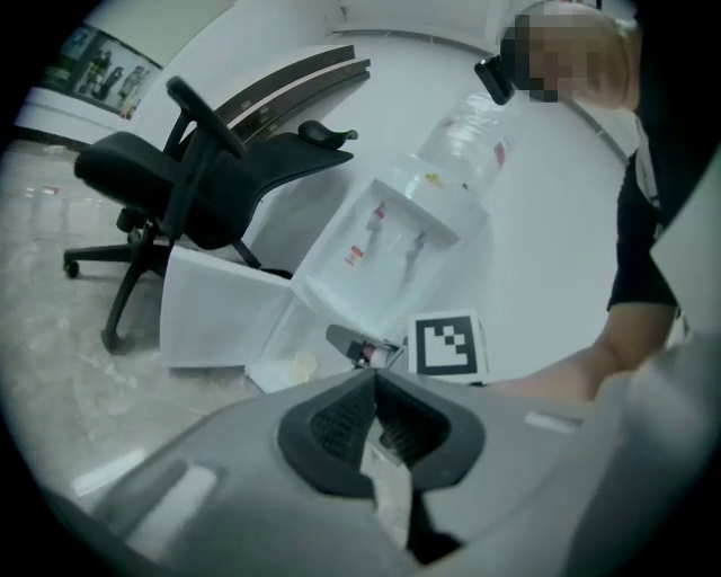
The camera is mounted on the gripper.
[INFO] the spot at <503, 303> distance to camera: 27 in
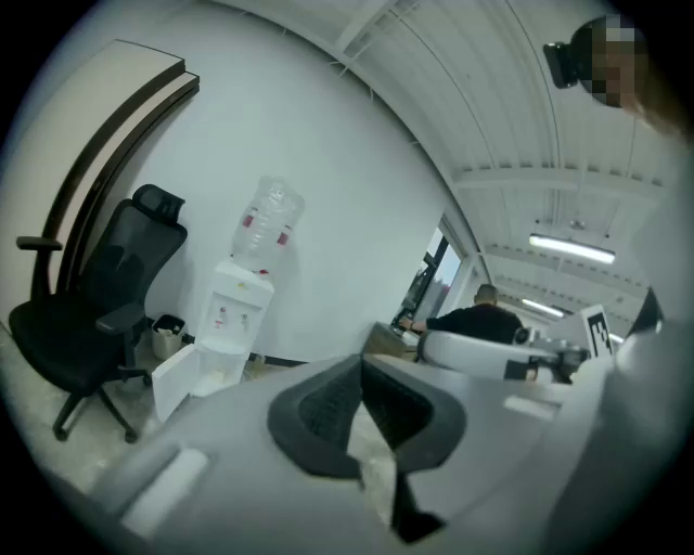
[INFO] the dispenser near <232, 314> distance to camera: 26 in
